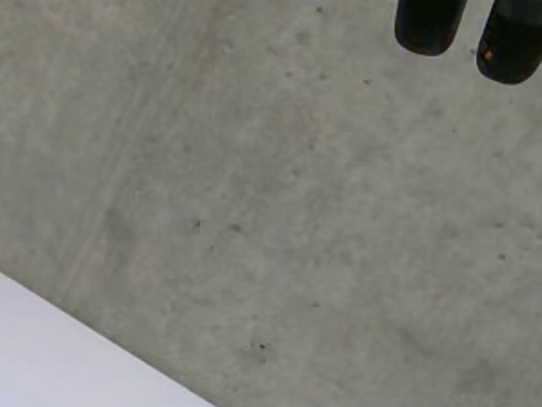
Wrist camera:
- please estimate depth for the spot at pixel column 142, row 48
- 700 millimetres
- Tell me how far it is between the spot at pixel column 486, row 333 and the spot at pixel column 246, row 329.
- 220 millimetres
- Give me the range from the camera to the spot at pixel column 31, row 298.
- 723 millimetres
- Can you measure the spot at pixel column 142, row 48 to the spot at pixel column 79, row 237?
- 202 millimetres
